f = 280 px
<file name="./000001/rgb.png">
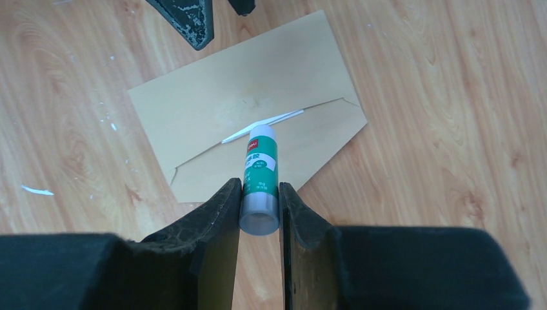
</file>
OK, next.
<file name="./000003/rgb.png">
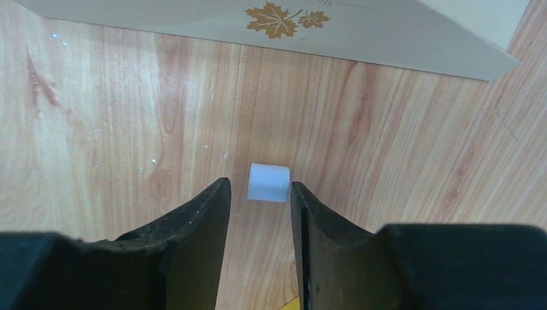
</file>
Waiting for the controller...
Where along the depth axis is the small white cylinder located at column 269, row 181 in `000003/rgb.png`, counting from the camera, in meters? about 0.144 meters
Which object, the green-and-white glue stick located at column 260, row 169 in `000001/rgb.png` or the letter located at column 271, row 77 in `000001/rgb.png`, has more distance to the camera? the letter
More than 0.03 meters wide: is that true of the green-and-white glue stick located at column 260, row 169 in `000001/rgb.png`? nope
